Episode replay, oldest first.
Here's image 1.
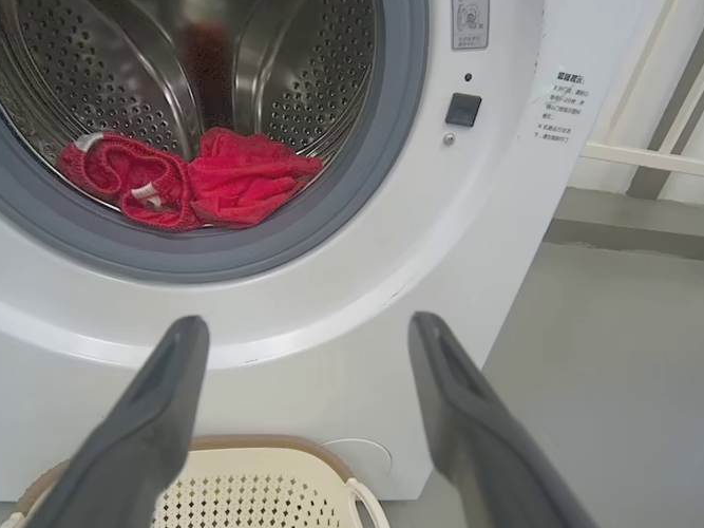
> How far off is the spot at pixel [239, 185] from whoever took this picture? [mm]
450
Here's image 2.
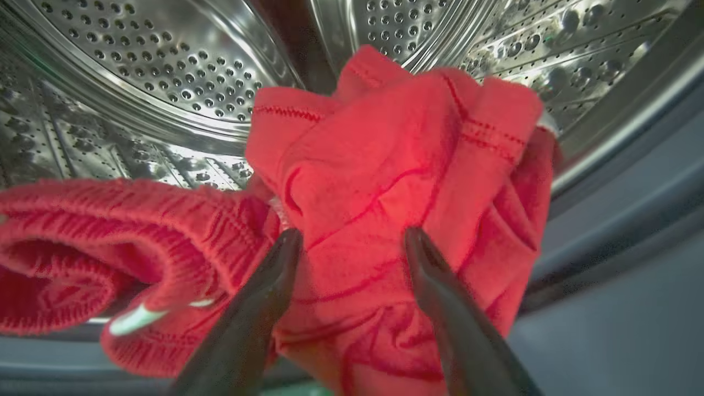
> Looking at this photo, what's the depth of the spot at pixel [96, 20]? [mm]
234
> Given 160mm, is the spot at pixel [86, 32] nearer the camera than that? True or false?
False
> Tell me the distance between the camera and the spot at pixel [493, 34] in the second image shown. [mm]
277
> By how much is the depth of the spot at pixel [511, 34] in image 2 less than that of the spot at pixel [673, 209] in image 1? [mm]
1401
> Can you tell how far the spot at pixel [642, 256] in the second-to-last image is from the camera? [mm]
1476
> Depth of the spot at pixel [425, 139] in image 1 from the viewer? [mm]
390
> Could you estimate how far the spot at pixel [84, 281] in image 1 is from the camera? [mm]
395
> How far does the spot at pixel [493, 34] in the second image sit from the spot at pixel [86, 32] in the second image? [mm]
404
